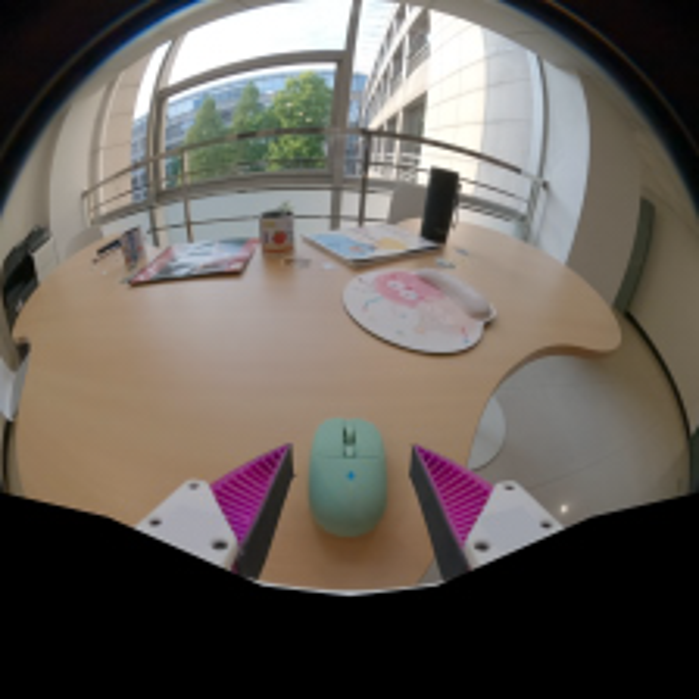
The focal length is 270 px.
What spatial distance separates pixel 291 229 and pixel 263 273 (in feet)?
0.38

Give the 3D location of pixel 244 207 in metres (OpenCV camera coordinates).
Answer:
(-0.752, -1.012, 1.667)

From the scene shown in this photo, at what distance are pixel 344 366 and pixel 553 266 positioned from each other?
0.91 m

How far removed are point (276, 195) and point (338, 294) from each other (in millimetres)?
1634

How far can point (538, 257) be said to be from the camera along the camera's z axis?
0.78 metres

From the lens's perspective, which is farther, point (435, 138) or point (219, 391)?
point (435, 138)

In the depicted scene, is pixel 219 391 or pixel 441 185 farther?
pixel 441 185

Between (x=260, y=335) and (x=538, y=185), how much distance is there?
2.25 meters

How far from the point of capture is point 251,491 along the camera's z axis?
0.10 m

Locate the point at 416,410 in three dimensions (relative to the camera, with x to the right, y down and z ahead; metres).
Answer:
(0.066, 0.061, 0.261)

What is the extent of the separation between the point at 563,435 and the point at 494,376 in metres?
1.47

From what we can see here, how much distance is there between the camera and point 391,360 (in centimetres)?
31.3

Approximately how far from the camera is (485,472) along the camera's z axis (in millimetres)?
1029

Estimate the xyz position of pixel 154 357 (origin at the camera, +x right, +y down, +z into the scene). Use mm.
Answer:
(-250, 11, 283)

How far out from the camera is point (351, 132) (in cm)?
133.4

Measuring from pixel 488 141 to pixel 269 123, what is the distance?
1.86 metres

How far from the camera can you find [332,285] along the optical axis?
437 mm

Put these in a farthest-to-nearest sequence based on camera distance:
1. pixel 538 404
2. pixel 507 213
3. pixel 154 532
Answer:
pixel 507 213
pixel 538 404
pixel 154 532

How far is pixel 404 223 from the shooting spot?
80.5 centimetres

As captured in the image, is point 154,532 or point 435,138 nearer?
point 154,532

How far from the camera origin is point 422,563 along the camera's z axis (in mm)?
148

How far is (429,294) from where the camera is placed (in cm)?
42.9

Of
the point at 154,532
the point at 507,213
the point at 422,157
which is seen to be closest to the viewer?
the point at 154,532
